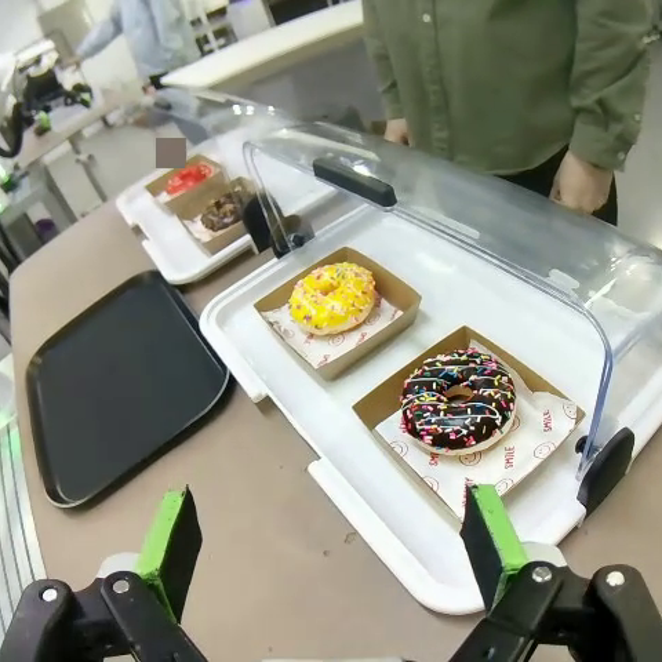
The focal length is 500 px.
1. Seen from the camera, in which direction would pushing the chocolate donut at pixel 448,424 sideways never bring it nearer to the yellow donut at pixel 331,299: left or right? Return JSON.
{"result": "right"}
2. Which way does the chocolate donut at pixel 448,424 travel if it's shoved outward, away from the photo's middle, left or right? Return JSON.
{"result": "right"}
